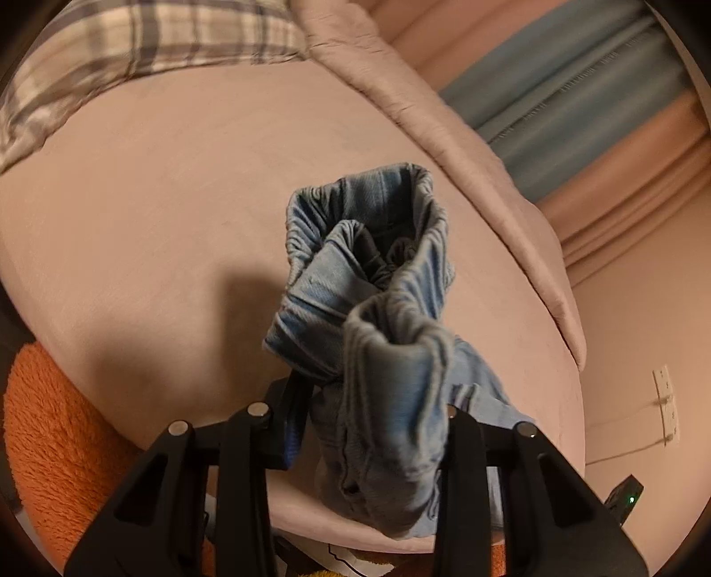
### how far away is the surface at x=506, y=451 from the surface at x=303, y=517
I'd say 5.7 inches.

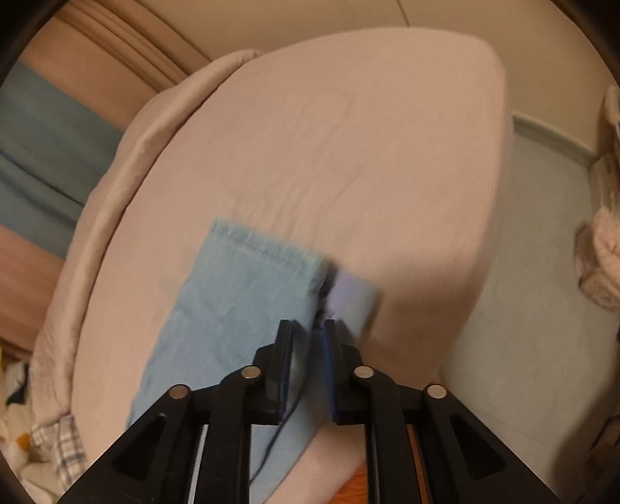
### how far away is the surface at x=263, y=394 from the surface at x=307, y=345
I'd say 2.7 inches.

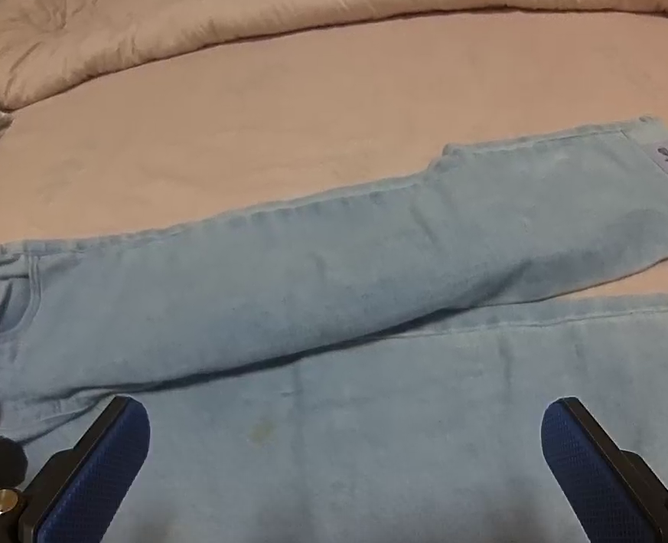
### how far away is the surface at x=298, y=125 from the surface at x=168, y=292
I'd say 8.9 inches.

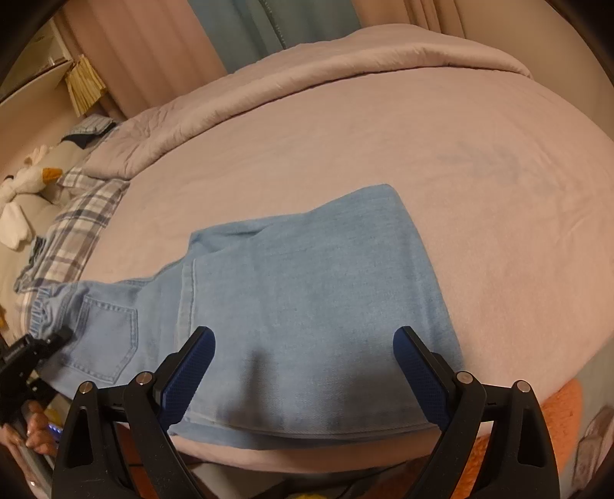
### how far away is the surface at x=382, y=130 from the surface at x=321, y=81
I'd say 14.6 inches.

